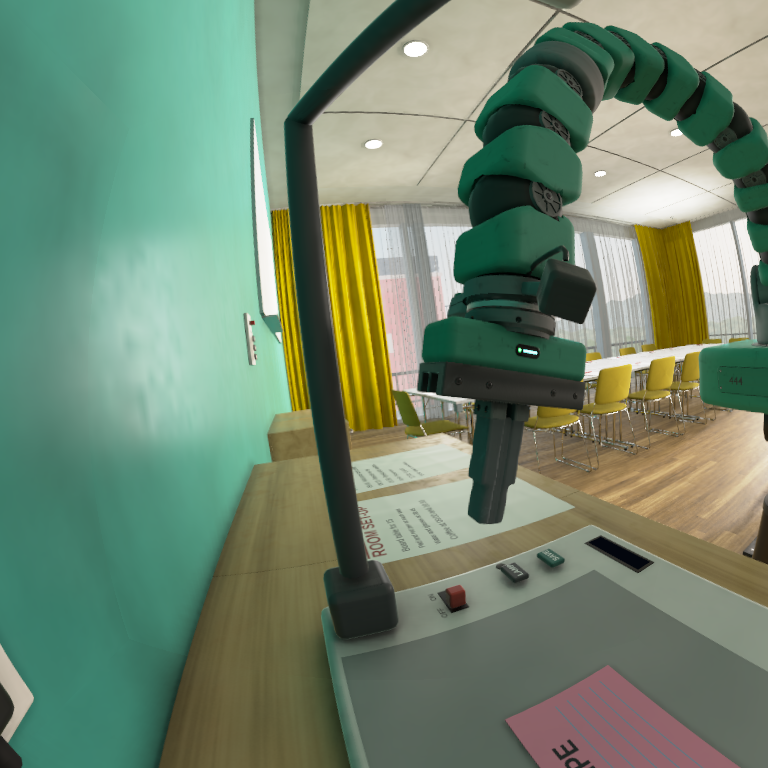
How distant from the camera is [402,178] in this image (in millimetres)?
4772

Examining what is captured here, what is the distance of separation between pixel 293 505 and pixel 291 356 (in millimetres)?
4986

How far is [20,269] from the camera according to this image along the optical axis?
12.6 centimetres

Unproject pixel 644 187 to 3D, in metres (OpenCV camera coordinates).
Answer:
(4.576, -3.452, 4.891)

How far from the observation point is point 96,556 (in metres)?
0.168

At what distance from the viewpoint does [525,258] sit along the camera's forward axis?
8.20 inches

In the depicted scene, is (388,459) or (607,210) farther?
(607,210)

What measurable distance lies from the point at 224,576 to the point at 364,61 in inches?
19.90

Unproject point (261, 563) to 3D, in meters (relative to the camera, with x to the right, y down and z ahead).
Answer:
(-0.151, 0.222, 0.414)

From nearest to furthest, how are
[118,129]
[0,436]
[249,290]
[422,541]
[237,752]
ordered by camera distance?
[0,436], [237,752], [118,129], [422,541], [249,290]

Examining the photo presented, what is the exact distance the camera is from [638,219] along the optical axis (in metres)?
6.707

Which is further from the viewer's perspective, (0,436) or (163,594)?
(163,594)

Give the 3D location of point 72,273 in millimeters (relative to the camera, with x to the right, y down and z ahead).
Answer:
(-206, -73, 182)

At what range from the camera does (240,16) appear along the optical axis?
0.947 meters

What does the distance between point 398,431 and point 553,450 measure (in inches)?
99.34

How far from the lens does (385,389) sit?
18.576 ft

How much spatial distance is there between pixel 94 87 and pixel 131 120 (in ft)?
0.298

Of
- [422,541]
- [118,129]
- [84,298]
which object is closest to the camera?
[84,298]

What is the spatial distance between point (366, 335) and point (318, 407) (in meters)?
5.360

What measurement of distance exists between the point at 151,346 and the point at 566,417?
9.712 ft

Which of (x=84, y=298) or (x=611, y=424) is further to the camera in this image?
(x=611, y=424)

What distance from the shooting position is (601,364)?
3.733 metres

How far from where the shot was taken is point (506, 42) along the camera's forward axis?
6.792ft
